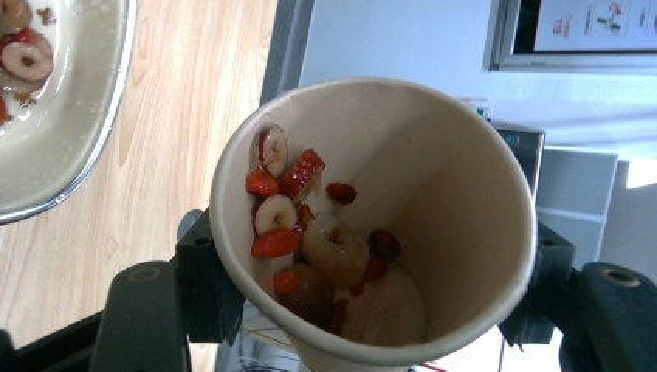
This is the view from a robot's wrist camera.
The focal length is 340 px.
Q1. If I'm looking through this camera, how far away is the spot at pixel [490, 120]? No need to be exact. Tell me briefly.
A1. Roughly 155 centimetres from the viewpoint.

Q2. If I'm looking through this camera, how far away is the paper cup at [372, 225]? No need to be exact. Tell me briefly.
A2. Roughly 14 centimetres from the viewpoint.

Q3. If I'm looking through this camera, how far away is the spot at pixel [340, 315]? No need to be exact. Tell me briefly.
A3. Roughly 10 centimetres from the viewpoint.

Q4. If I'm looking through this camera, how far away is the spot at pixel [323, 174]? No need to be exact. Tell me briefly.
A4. Roughly 12 centimetres from the viewpoint.

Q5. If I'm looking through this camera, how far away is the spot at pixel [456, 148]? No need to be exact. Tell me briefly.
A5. Roughly 9 centimetres from the viewpoint.

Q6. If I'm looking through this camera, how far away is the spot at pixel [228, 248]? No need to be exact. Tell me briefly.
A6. Roughly 7 centimetres from the viewpoint.

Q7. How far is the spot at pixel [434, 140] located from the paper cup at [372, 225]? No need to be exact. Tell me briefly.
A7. approx 5 centimetres

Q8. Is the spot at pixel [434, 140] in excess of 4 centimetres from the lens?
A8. Yes

